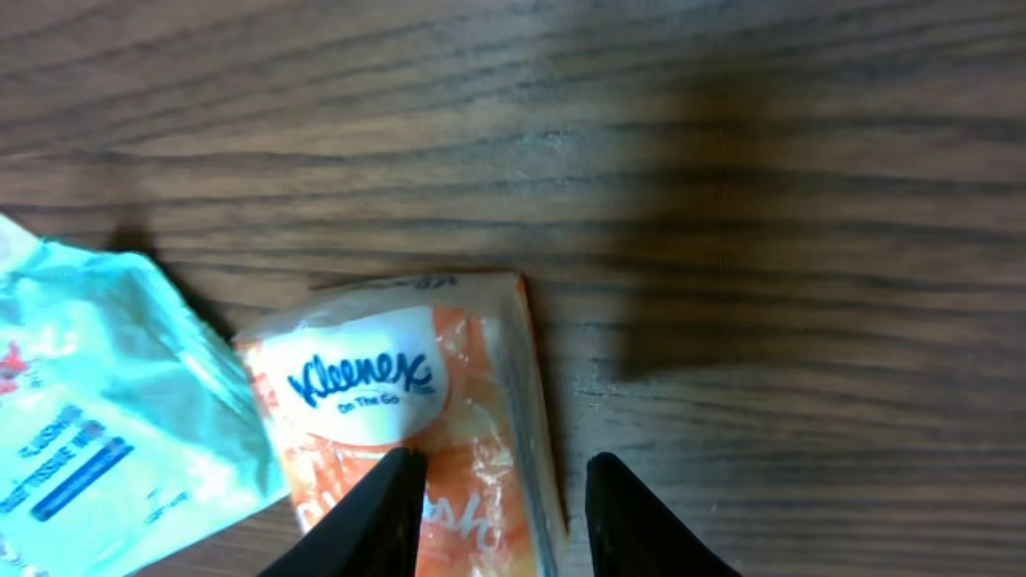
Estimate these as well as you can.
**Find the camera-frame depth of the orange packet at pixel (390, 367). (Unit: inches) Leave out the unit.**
3.6

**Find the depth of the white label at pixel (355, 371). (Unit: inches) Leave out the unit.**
3.6

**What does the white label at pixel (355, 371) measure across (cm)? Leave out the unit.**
2.4

